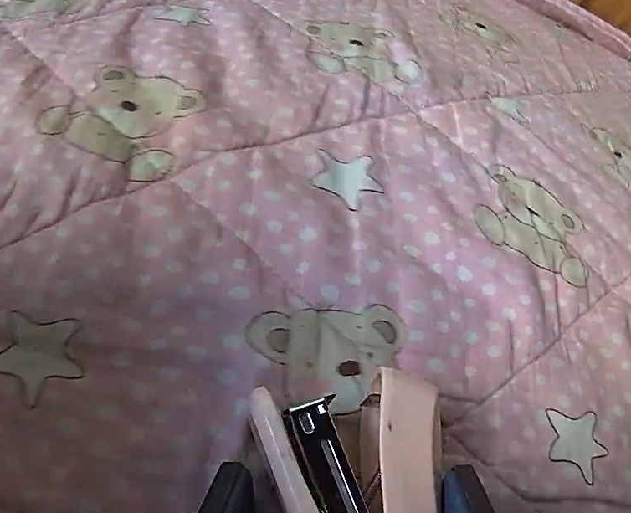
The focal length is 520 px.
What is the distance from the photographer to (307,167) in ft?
0.62

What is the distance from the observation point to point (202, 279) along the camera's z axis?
151mm

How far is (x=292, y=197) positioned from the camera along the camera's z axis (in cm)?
17.9

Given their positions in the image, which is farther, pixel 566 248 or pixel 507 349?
pixel 566 248

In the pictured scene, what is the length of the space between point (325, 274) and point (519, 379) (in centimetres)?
7.4

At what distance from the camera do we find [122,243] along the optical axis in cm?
15.1

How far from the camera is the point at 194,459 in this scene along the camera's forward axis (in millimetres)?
120

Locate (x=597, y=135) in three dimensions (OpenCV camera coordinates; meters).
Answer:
(0.176, -0.084, 0.288)

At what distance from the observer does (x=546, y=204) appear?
0.735 ft

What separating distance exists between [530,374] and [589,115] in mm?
222

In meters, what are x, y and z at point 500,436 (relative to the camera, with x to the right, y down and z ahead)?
(0.058, 0.055, 0.146)

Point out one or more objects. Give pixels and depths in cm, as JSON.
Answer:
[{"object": "pink stapler", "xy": [352, 495], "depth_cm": 11.5}, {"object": "pink quilt", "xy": [194, 212], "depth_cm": 16.5}]

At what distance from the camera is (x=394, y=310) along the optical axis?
0.535 feet

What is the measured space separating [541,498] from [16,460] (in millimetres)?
153

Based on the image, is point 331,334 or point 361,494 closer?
point 361,494

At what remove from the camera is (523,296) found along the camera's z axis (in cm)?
18.2

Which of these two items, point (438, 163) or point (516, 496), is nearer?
point (516, 496)

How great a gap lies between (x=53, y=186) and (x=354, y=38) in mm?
175
